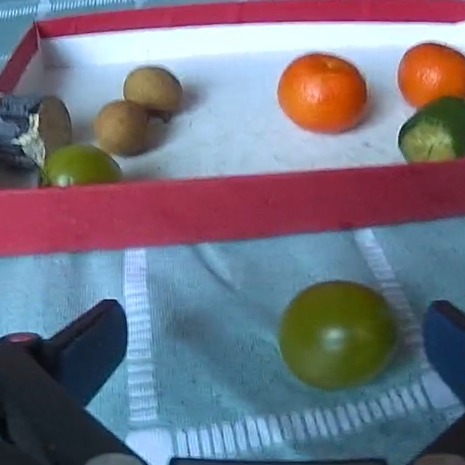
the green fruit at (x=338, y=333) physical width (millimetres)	34
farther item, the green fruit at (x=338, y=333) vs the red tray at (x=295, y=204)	red tray
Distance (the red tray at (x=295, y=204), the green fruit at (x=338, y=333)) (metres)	0.069
